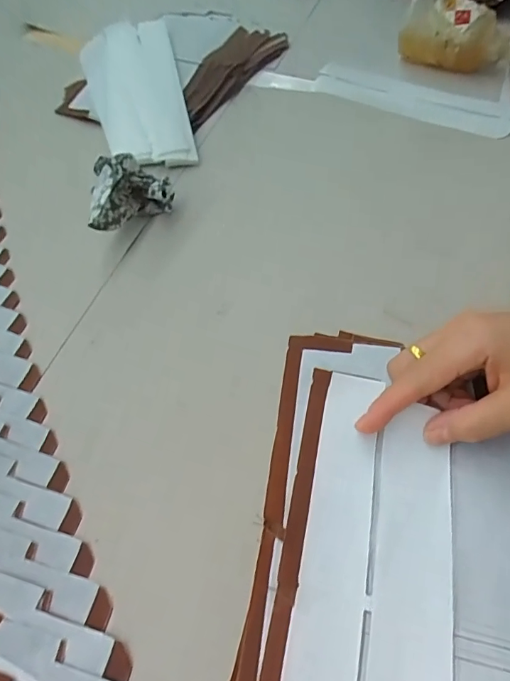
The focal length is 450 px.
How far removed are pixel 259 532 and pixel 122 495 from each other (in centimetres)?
8.0

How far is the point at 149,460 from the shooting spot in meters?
0.262

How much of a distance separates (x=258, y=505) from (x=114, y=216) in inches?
9.52

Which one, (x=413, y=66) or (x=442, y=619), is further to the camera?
(x=413, y=66)

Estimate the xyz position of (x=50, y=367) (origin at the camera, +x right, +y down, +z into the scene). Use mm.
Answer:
(-135, 18, 299)

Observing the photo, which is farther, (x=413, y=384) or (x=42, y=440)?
(x=42, y=440)

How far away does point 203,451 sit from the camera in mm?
264

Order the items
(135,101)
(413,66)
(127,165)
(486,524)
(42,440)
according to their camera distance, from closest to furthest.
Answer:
(486,524)
(42,440)
(127,165)
(135,101)
(413,66)

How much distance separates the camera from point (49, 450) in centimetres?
26.4

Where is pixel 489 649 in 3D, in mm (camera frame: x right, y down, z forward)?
(102, 134, 196)

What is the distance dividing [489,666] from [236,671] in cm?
10.9

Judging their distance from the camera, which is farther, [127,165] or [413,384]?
[127,165]

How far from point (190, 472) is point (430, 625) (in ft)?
0.451

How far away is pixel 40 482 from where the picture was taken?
9.93 inches

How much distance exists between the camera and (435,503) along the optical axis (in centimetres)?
23.2

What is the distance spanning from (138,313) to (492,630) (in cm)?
27.3

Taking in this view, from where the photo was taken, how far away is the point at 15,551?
9.07 inches

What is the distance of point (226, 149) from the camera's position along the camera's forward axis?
452 mm

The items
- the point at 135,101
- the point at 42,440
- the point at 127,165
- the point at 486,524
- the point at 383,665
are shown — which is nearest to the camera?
the point at 383,665

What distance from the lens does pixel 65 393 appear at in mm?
286

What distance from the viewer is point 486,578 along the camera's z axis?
0.694 ft

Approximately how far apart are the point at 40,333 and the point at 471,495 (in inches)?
11.25

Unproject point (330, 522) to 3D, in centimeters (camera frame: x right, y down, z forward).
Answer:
(3.8, 9.1, 22.8)
